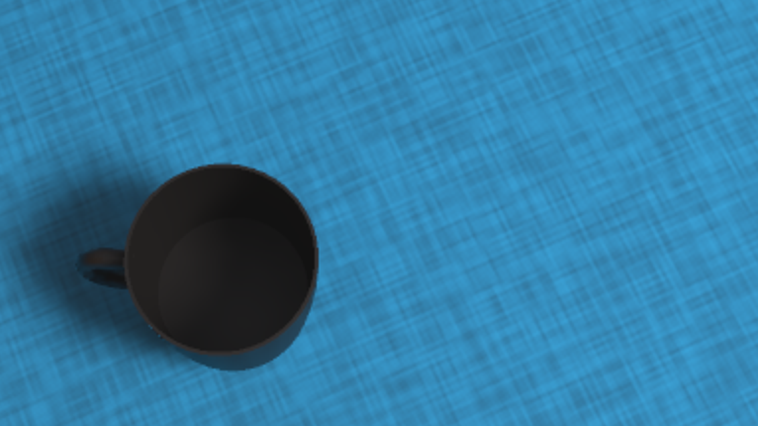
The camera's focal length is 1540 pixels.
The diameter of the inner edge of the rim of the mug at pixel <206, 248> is 9.0 centimetres.
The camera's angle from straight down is 14 deg.
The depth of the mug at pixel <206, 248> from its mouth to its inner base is 8.5 centimetres.
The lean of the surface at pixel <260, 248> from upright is 90 deg.
